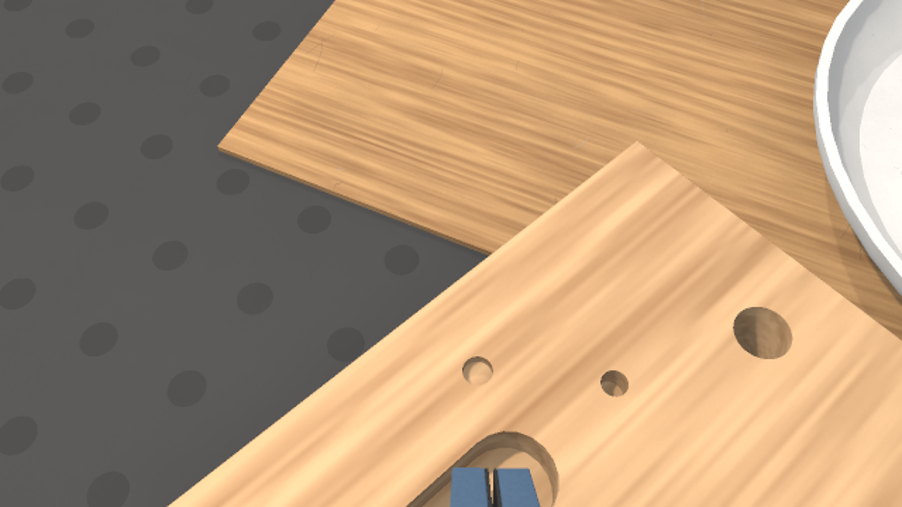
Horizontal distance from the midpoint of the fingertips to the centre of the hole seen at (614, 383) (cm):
6.1
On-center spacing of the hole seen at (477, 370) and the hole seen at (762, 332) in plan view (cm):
8.7
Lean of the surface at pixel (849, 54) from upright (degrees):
47
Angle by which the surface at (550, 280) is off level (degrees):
0
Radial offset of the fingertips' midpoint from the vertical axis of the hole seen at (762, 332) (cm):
10.6
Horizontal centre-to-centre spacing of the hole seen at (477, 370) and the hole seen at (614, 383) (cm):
4.0
